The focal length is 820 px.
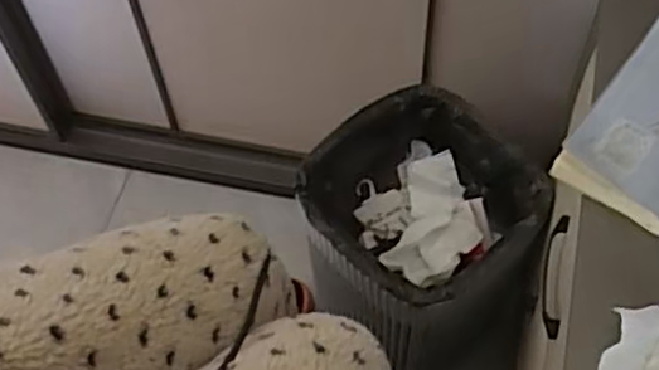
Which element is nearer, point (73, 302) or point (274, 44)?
point (73, 302)

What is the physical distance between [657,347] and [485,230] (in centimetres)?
42.4

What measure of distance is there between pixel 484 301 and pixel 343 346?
46.7 cm

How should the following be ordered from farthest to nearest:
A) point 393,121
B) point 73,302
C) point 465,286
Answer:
1. point 393,121
2. point 465,286
3. point 73,302

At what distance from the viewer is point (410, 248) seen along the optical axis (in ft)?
2.915

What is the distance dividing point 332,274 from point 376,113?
18.3cm

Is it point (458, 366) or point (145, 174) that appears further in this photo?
point (145, 174)

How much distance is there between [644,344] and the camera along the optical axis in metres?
0.508

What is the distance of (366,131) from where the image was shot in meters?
0.916

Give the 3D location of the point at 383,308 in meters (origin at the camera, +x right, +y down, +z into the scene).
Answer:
(0.054, 0.125, 0.819)

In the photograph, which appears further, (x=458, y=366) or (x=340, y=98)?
(x=340, y=98)

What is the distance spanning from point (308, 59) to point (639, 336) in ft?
2.522

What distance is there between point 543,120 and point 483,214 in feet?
0.539

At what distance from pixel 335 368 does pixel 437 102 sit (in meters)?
0.455

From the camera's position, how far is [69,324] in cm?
50.0

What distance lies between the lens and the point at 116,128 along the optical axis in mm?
1232

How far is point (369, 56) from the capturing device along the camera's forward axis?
3.835 feet

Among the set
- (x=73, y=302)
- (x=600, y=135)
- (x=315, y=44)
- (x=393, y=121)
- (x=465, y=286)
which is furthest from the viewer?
(x=315, y=44)

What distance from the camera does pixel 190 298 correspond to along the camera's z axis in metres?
0.554

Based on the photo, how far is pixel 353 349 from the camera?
0.536m

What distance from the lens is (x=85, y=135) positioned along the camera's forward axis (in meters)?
1.223

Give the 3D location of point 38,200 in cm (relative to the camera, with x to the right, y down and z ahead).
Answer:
(-43.1, 2.5, 128.1)

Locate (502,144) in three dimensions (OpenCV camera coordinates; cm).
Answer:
(18.6, -4.5, 87.2)
